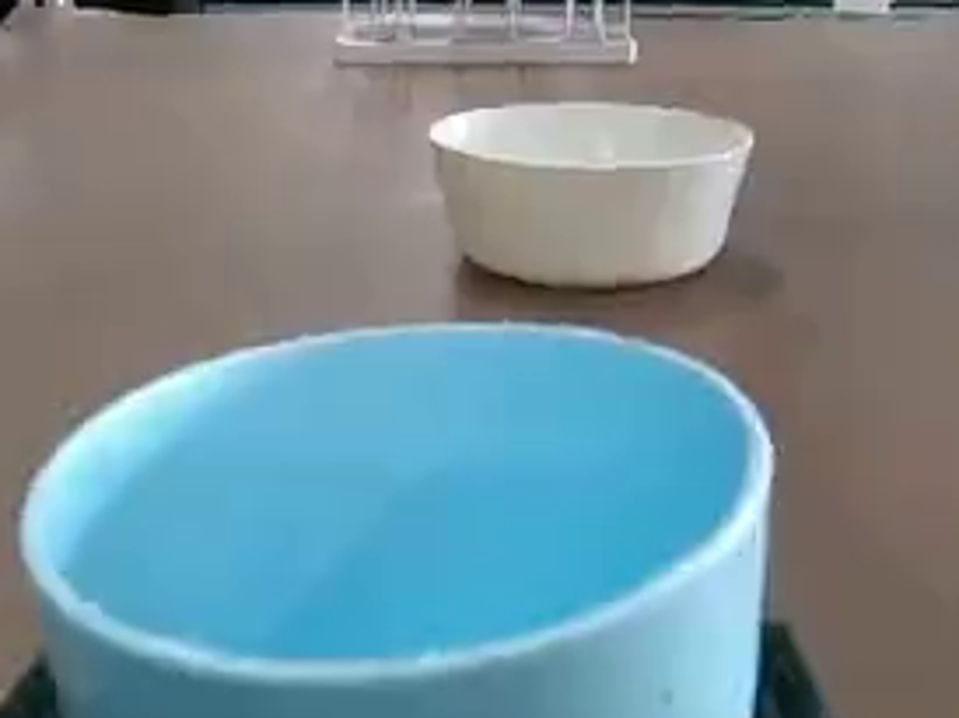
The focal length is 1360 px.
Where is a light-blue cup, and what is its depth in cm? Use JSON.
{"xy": [400, 600], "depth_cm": 16.1}
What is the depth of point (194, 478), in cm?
14.7
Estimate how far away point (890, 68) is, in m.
0.978
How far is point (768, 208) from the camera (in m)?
0.580
